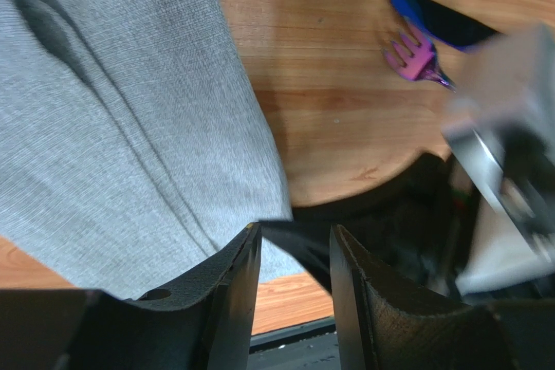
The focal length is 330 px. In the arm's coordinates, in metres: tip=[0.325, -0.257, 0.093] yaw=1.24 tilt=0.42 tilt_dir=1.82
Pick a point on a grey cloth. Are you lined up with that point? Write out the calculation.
Grey cloth: pixel (124, 170)
Spot straight below the gripper: (254, 148)
Error right in the image: about -0.076 m
Error up in the image: about -0.004 m
Image right, in the arm's axes = (cos(yaw), sin(yaw)) = (cos(1.24), sin(1.24)) = (0.325, 0.946)
Image up, in the arm's axes = (-sin(yaw), cos(yaw)) = (-0.946, 0.325)
Move = error right * image right + error up * image up = -0.076 * (0.325, 0.946) + (-0.004) * (-0.946, 0.325) = (-0.021, -0.073) m
Target = tip + move = (0.325, -0.257) + (-0.021, -0.073) = (0.304, -0.330) m
Length of the move = sqrt((-0.021)^2 + (-0.073)^2) = 0.076 m
Lined up (within 0.02 m)? 0.076 >= 0.02, so no
